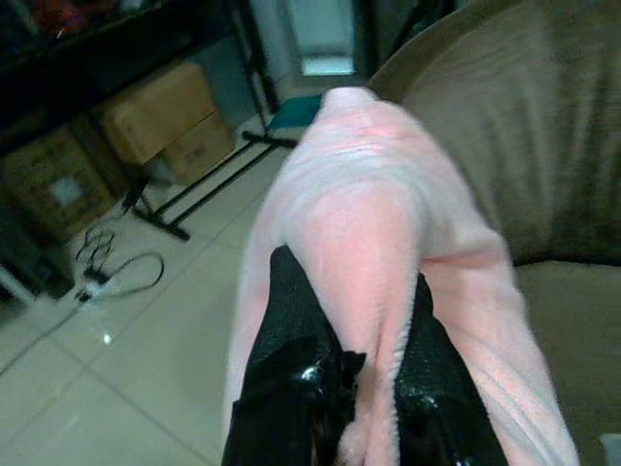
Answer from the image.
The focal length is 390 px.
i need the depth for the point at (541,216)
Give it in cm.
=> 52.8 cm.
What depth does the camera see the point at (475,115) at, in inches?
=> 18.7 in.
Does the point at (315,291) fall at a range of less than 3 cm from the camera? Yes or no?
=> No.
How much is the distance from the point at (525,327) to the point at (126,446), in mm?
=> 1052 mm.
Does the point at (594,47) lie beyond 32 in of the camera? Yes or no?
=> No.
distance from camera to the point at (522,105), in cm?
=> 48.0 cm.
